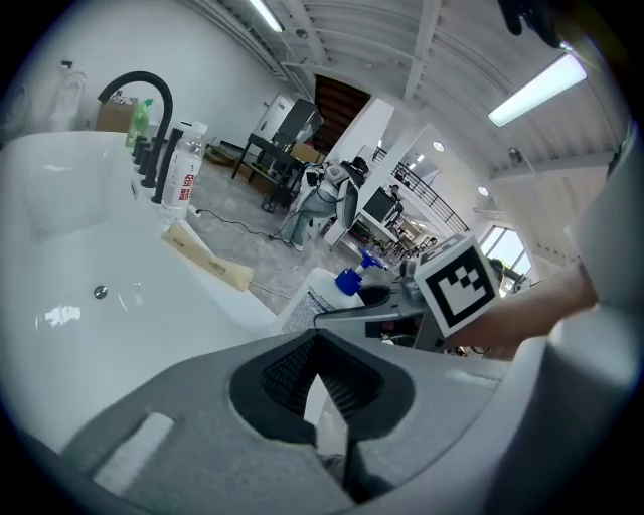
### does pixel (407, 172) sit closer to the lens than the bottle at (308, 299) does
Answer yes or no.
no

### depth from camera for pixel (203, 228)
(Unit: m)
1.073 m

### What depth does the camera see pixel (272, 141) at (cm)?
238.9 cm

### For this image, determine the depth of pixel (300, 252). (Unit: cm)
177.1 cm

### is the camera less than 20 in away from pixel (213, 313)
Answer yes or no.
yes

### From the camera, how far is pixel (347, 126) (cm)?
287.9 cm

